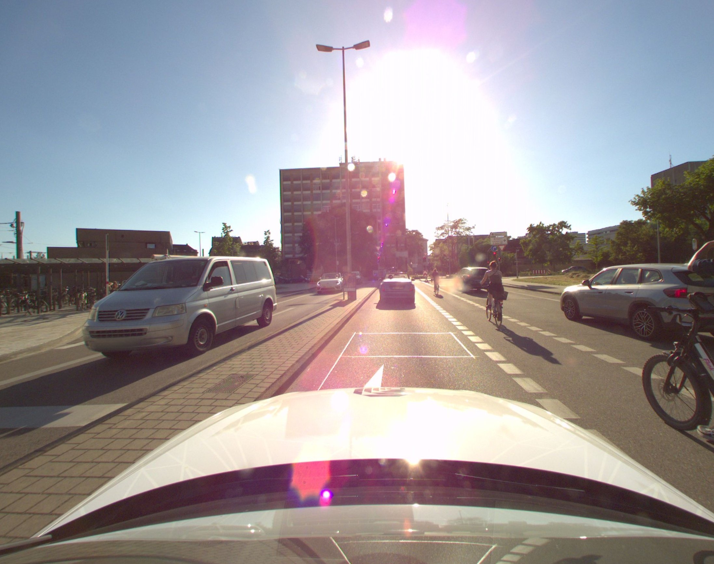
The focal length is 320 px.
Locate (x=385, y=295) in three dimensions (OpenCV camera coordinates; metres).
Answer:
(1.28, 0.58, 14.00)

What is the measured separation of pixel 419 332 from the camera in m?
7.56

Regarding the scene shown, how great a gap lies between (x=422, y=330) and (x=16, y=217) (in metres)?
34.5

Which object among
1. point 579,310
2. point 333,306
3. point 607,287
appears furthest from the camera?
point 333,306

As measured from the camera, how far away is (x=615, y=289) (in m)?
7.19

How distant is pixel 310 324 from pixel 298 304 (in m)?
7.17

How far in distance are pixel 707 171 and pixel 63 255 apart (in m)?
59.5

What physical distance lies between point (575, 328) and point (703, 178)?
33.7m

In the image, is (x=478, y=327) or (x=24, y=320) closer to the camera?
(x=478, y=327)

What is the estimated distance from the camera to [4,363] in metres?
6.47

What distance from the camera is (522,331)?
24.3ft

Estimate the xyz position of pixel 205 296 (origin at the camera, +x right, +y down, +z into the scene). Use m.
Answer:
(-3.01, 0.29, 6.47)

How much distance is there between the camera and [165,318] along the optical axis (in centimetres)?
581

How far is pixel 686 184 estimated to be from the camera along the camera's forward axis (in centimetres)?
2765

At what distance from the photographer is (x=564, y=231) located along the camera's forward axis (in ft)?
223

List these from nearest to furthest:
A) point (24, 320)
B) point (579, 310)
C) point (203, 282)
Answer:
point (203, 282) → point (579, 310) → point (24, 320)

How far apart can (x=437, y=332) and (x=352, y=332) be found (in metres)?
2.03

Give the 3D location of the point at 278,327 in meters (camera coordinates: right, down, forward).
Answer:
(-2.09, 1.18, 8.62)

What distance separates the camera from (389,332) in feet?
24.8

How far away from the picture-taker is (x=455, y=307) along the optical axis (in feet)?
41.4

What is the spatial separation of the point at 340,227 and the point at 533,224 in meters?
45.3

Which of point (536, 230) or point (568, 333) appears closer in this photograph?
point (568, 333)

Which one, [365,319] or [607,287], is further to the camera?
[365,319]
